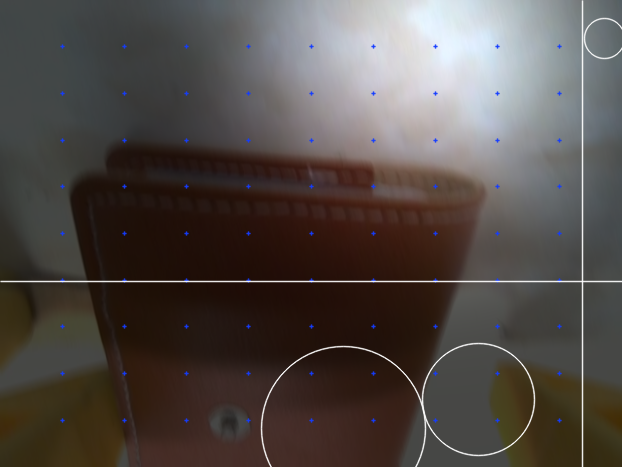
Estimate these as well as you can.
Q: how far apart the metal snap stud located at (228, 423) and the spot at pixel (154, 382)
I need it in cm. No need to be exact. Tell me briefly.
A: That's roughly 2 centimetres.
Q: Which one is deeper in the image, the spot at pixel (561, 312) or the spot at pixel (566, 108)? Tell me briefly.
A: Looks like the spot at pixel (561, 312).
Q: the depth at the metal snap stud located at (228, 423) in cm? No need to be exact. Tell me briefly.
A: 8 centimetres or so.
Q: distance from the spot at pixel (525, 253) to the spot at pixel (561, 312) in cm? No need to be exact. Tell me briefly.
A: Close to 2 centimetres.
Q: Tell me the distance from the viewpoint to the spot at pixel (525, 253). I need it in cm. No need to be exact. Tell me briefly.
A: It's about 9 centimetres away.
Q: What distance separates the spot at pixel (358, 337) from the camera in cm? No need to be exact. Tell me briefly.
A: Estimated at 7 centimetres.
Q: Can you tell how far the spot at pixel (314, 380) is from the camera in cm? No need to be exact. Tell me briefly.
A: I'd say 7 centimetres.
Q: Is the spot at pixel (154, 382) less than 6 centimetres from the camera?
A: nope
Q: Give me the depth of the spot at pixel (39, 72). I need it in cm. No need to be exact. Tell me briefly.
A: Its depth is about 8 centimetres.
